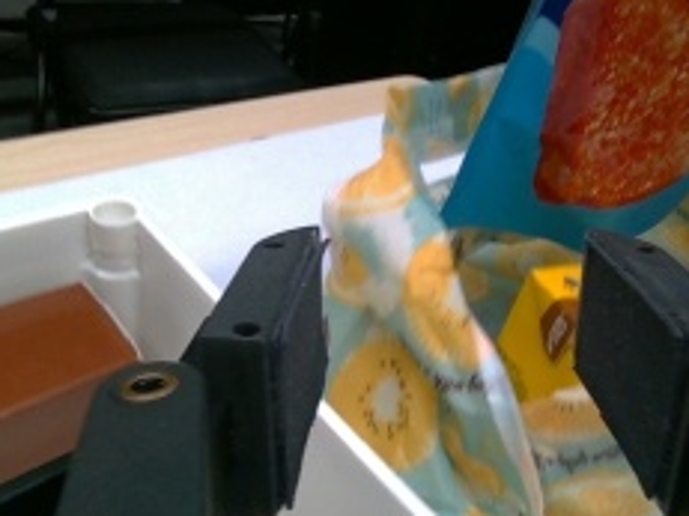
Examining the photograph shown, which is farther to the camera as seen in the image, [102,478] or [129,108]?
[129,108]

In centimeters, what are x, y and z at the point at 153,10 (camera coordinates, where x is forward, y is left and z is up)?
(123.5, 34.6, 45.4)

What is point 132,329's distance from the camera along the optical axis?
277 mm

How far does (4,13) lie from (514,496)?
1.682 meters

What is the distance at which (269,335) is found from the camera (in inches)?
2.98

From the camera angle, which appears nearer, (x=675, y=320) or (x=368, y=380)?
(x=675, y=320)

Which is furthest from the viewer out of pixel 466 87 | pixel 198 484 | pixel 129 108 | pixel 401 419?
pixel 129 108

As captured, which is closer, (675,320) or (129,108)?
(675,320)

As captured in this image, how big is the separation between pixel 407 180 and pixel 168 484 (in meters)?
0.180

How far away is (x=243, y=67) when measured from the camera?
113.3 cm

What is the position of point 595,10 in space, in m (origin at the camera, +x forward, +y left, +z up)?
(0.185, -0.074, 0.073)

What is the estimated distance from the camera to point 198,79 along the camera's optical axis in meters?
1.066

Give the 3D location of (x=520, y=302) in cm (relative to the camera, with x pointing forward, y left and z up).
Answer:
(22.8, -6.4, -1.6)

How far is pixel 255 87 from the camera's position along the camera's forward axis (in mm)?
1102

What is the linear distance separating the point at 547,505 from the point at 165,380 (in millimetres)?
190

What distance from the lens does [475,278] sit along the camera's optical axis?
10.61 inches

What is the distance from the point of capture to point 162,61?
1090 millimetres

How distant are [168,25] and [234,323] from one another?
1.237 m

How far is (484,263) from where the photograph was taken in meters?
0.269

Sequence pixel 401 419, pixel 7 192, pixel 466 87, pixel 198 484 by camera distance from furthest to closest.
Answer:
pixel 7 192
pixel 466 87
pixel 401 419
pixel 198 484

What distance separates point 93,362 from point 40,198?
0.654ft

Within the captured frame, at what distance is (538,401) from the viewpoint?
0.216m
